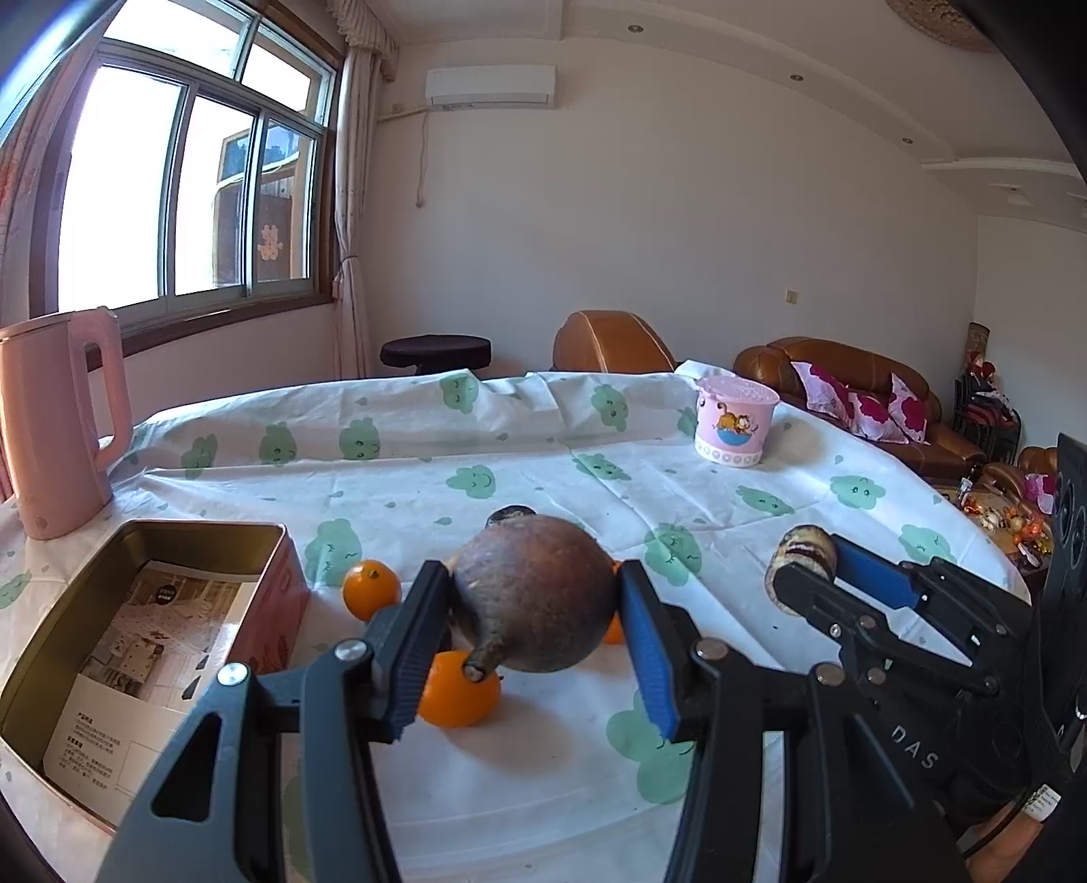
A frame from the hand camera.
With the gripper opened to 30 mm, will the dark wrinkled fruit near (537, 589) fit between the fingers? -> No.
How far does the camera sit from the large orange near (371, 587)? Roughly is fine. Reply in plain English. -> Roughly 196 mm from the viewpoint.
